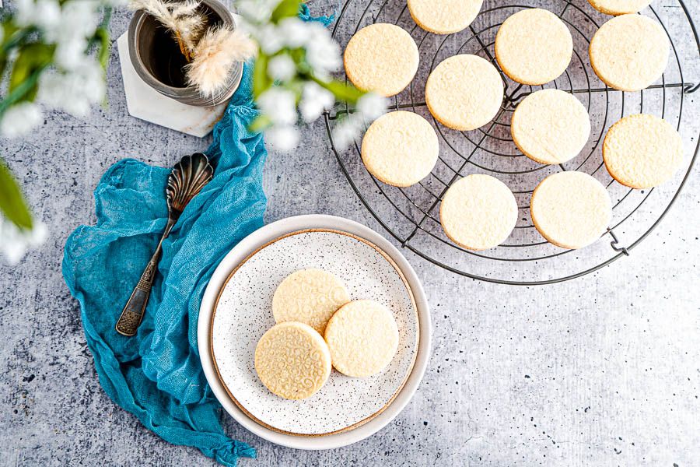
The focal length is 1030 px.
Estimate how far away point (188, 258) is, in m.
0.893
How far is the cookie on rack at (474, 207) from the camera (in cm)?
87.0
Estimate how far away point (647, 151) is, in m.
0.873
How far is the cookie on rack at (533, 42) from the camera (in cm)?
87.4
